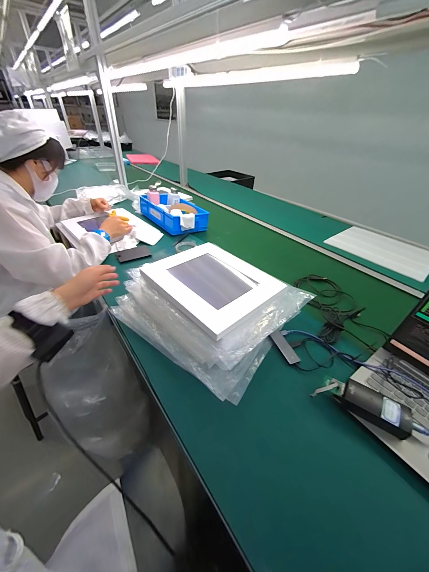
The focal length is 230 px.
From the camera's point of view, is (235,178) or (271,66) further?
(235,178)

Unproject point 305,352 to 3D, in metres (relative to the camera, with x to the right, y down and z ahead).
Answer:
(0.215, 0.157, 0.537)

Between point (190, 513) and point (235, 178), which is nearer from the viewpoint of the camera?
point (190, 513)

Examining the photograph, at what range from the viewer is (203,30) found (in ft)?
2.035

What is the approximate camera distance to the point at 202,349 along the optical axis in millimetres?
488

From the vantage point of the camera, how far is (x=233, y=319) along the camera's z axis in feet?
1.539

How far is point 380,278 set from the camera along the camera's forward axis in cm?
81.2

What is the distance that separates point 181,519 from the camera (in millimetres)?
433

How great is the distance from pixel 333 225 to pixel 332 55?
691mm

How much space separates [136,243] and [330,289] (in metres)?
0.748

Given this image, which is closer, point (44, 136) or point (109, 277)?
point (109, 277)

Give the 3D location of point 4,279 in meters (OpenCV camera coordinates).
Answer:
(-0.692, -0.022, 0.747)

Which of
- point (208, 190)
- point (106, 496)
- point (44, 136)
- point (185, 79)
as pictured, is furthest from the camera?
point (208, 190)

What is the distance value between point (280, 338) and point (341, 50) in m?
0.863

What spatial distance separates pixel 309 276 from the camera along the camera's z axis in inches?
31.49

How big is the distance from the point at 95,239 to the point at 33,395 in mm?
801

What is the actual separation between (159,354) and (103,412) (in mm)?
512

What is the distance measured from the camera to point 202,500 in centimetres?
48.2

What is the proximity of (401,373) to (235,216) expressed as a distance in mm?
982

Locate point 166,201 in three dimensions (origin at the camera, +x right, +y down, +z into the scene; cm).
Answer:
(-25.3, -44.4, 119.0)

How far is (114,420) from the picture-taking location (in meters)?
0.955

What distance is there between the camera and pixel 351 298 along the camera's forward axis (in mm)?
714

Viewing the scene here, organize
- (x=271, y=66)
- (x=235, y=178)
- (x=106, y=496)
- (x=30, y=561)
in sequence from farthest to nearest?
(x=235, y=178) > (x=271, y=66) > (x=106, y=496) > (x=30, y=561)
